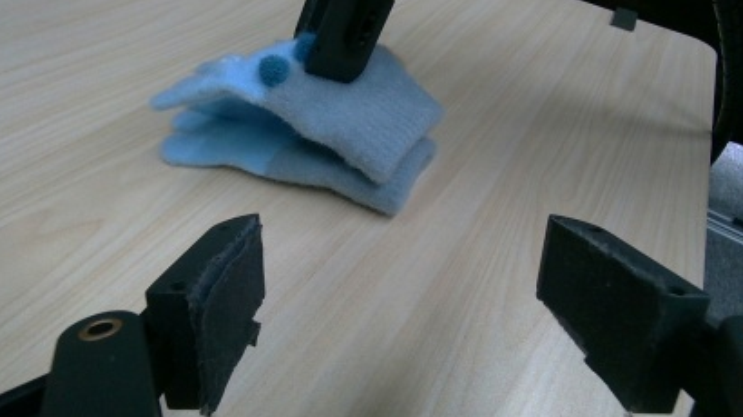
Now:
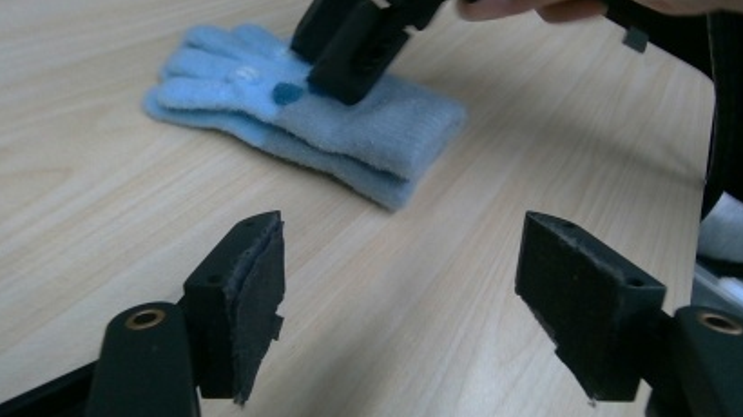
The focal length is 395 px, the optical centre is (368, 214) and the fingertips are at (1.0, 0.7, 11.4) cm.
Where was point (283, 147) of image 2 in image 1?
[284, 171]
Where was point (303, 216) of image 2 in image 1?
[308, 234]
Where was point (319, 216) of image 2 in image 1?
[323, 232]
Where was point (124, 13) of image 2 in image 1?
[135, 79]
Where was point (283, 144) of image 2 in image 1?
[283, 166]
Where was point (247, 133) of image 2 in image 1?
[251, 162]
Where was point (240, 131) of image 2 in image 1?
[244, 162]
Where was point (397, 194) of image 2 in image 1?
[392, 198]
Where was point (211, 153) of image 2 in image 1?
[221, 188]
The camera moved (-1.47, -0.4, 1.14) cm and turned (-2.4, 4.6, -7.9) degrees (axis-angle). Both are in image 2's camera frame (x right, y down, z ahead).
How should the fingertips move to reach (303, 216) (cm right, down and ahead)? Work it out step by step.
Match in image 1: (308, 234)
Lens distortion: small
With the camera's turn undone = (308, 234) rotated by (2.4, -4.6, 7.9) degrees = (274, 207)
Shift in x = 274 − 303 = -29 px
Pixels from centre = 274 − 368 = -94 px
Depth = (focal length × move right − pixels from centre × move ahead) ÷ shift = (395 × (-1.47) − (-94) × 1.14) ÷ (-29) = (-580.65 − (-107.16)) ÷ (-29) = -473.49 ÷ (-29) = 16.3 cm
Right of the camera = (x − centre x) × depth ÷ focal length = (303 − 368) × 16.3 ÷ 395 = -2.7 cm
Down from the camera = (y − centre y) × depth ÷ focal length = (216 − 214) × 16.3 ÷ 395 = 0.1 cm
Offset = (right, down, depth) − fingertips = (-2.7, 0.1, 16.3) − (1.0, 0.7, 11.4) = (-3.7, -0.6, 4.9) cm
Is that point where the fingertips would close? no
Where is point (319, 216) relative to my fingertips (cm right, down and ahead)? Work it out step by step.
Match in image 1: (323, 232)
Lens distortion: small
With the camera's turn undone = (323, 232) rotated by (2.4, -4.6, 7.9) degrees = (290, 207)
Shift in x = 290 − 319 = -29 px
Pixels from centre = 290 − 368 = -78 px
Depth = (focal length × move right − pixels from centre × move ahead) ÷ shift = (395 × (-1.47) − (-78) × 1.14) ÷ (-29) = (-580.65 − (-88.92)) ÷ (-29) = -491.73 ÷ (-29) = 17.0 cm
Right of the camera = (x − centre x) × depth ÷ focal length = (319 − 368) × 17.0 ÷ 395 = -2.1 cm
Down from the camera = (y − centre y) × depth ÷ focal length = (216 − 214) × 17.0 ÷ 395 = 0.1 cm
Offset = (right, down, depth) − fingertips = (-2.1, 0.1, 17.0) − (1.0, 0.7, 11.4) = (-3.1, -0.6, 5.6) cm
Is that point where the fingertips would close? no
